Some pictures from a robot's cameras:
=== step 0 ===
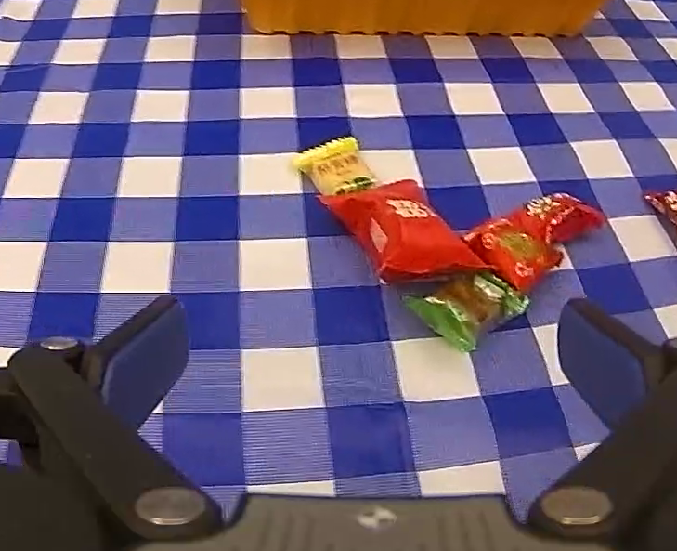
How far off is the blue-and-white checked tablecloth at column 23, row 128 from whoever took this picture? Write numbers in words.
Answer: thirty-three centimetres
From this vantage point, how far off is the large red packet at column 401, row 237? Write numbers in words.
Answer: twenty-six centimetres
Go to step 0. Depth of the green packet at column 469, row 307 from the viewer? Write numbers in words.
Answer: twenty-six centimetres
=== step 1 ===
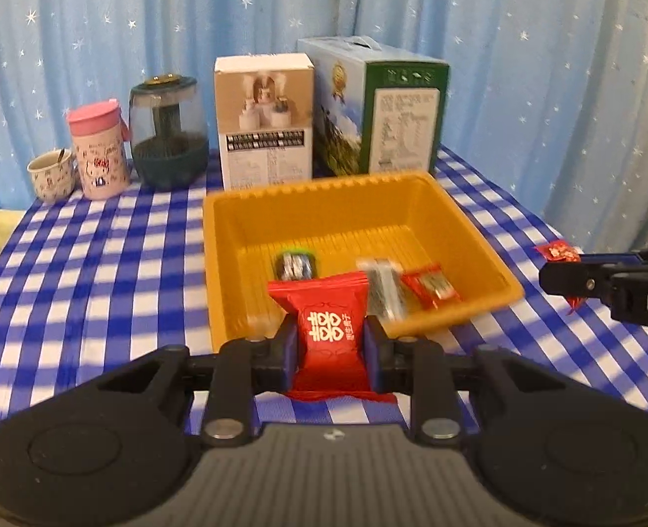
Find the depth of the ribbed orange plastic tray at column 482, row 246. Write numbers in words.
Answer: thirty-five centimetres
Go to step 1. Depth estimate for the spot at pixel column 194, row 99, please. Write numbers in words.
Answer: forty-nine centimetres
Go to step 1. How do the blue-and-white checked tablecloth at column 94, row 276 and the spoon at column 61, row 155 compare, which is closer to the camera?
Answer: the blue-and-white checked tablecloth
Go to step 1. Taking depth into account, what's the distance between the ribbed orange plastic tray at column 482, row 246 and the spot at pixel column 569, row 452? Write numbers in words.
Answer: thirty-three centimetres
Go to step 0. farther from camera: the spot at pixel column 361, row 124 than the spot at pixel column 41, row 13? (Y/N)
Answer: N
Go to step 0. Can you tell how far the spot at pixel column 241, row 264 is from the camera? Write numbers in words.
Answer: twenty-eight centimetres
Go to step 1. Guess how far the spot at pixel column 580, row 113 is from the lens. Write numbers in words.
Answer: seventy-seven centimetres
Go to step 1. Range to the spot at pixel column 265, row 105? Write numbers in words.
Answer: forty-six centimetres
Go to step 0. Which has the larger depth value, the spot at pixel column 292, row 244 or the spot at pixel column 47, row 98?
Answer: the spot at pixel column 47, row 98
